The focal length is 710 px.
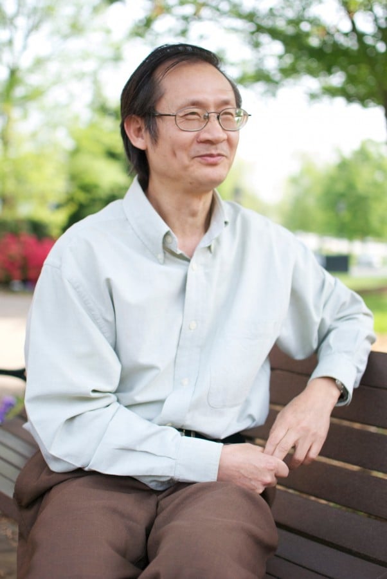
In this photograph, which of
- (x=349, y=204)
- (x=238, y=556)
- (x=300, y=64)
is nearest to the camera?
(x=238, y=556)

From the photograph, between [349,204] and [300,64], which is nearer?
[300,64]

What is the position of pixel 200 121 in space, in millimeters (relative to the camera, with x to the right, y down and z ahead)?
(23, -522, 2207)

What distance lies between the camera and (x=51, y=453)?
6.73ft

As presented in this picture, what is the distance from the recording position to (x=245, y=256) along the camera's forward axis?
2.40 meters

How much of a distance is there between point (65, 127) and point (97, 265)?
19.7 m

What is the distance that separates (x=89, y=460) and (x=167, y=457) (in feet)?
0.76

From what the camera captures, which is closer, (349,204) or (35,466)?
(35,466)

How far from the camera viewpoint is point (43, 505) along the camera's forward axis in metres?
2.11

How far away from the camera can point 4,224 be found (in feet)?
69.0

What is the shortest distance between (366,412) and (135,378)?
85 centimetres

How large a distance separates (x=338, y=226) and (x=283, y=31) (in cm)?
2275

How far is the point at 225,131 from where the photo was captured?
88.7 inches

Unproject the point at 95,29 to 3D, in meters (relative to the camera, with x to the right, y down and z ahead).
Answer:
(-2.79, -7.39, 20.16)

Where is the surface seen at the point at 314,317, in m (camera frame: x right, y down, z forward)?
(0.43, 0.10, 2.49)

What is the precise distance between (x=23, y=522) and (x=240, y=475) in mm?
717

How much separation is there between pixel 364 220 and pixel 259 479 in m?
23.6

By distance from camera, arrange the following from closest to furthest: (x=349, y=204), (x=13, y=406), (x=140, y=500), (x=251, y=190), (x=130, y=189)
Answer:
1. (x=140, y=500)
2. (x=130, y=189)
3. (x=13, y=406)
4. (x=349, y=204)
5. (x=251, y=190)

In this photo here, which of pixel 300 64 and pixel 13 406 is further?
pixel 300 64

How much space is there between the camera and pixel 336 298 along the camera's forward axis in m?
2.55

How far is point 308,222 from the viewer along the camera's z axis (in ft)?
126

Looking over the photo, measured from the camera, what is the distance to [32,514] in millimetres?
2158

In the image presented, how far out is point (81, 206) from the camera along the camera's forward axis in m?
27.0
